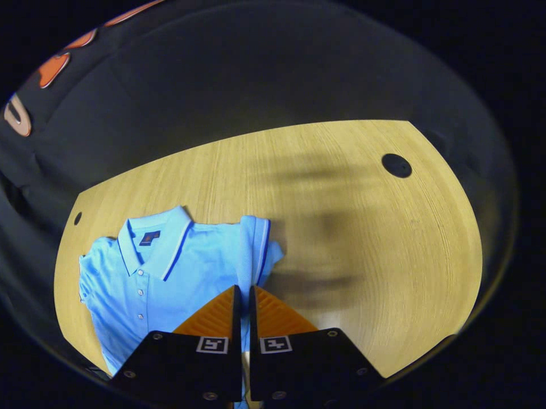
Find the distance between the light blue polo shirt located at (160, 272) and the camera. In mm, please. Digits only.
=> 196
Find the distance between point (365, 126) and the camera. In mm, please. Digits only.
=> 292
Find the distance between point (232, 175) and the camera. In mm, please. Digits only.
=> 278
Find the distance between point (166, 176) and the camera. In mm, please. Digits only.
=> 313
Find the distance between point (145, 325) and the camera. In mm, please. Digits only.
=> 153
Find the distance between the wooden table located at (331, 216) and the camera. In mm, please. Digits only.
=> 212
